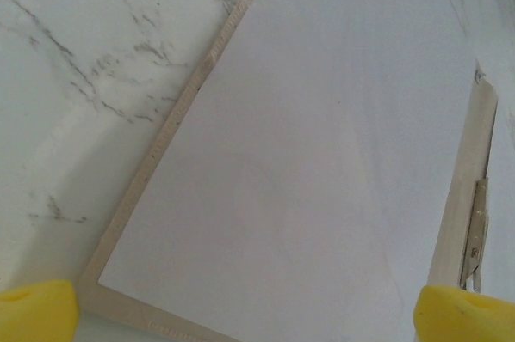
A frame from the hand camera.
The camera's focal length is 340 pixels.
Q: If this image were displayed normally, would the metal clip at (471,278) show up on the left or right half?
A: right
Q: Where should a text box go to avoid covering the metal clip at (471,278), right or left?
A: left
